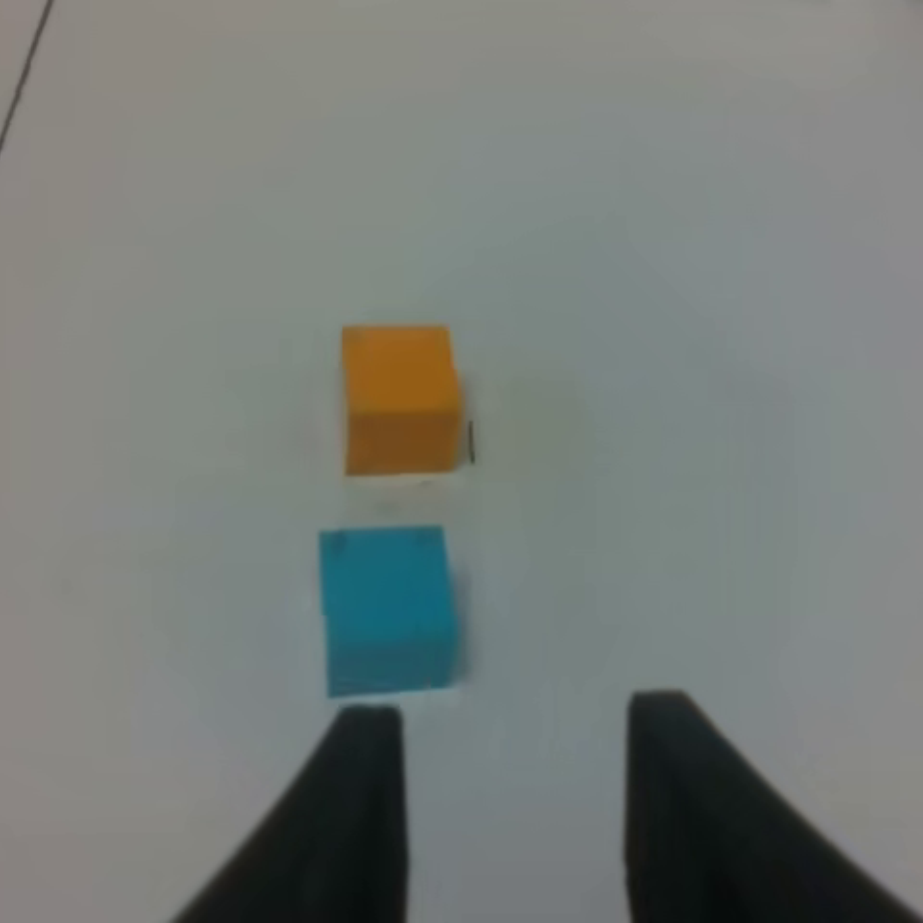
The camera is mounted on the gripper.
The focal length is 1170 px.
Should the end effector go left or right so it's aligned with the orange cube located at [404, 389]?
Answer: Left
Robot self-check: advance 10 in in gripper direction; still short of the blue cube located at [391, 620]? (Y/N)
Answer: N
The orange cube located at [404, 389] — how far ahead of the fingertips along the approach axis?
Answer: 28.8 cm
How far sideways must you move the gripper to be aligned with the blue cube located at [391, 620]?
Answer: Left 1.9 cm
